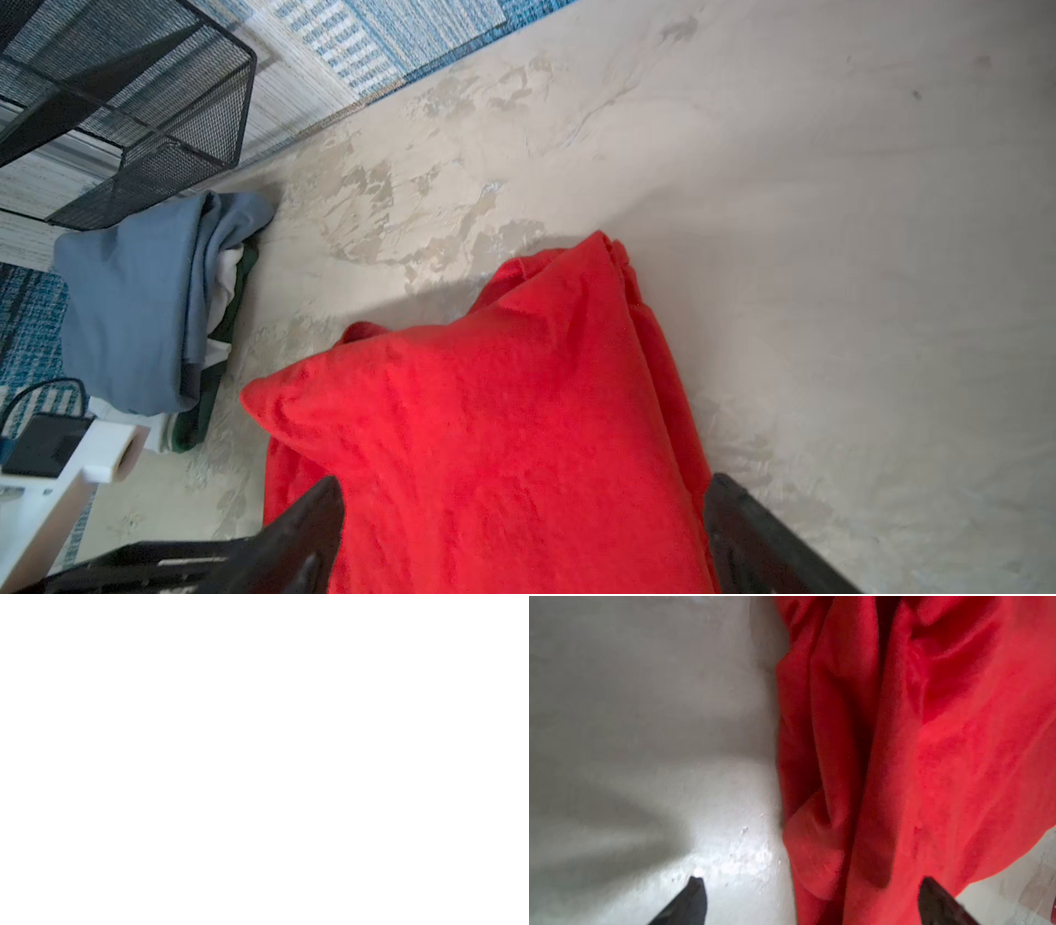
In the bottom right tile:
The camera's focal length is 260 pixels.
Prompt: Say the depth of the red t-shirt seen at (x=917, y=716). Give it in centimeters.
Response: about 8.4 centimetres

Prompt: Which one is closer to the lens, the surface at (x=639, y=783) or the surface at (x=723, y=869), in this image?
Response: the surface at (x=639, y=783)

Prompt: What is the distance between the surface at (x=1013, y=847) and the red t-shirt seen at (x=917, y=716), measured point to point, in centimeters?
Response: about 22.0 centimetres

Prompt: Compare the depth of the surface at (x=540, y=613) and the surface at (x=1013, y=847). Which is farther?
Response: the surface at (x=1013, y=847)

